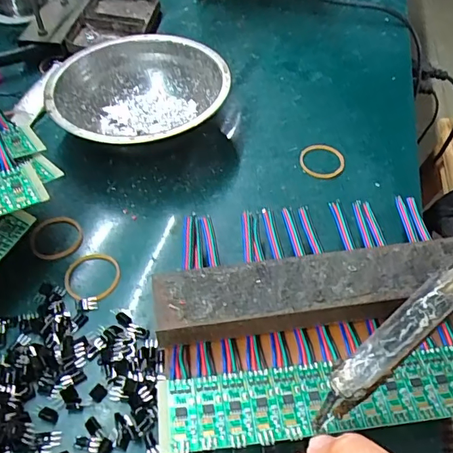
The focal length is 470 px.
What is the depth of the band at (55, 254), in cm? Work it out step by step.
Opposite edges: (29, 238), (83, 238)
Physical size ≈ 3.3 cm
Apparent size = 83 - 29 = 54 px
Depth = focal length × physical size / apparent size = 470 × 3.3 / 54 = 28.7 cm
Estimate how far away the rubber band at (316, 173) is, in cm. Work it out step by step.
Opposite edges: (299, 161), (345, 161)
Physical size ≈ 3.3 cm
Apparent size = 345 - 299 = 46 px
Depth = focal length × physical size / apparent size = 470 × 3.3 / 46 = 33.7 cm
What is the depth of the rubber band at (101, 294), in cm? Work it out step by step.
Opposite edges: (64, 277), (120, 277)
Physical size ≈ 3.3 cm
Apparent size = 120 - 64 = 56 px
Depth = focal length × physical size / apparent size = 470 × 3.3 / 56 = 27.7 cm
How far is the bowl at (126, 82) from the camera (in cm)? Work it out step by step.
Opposite edges: (45, 89), (230, 89)
Physical size ≈ 13.7 cm
Apparent size = 230 - 45 = 185 px
Depth = focal length × physical size / apparent size = 470 × 13.7 / 185 = 34.8 cm
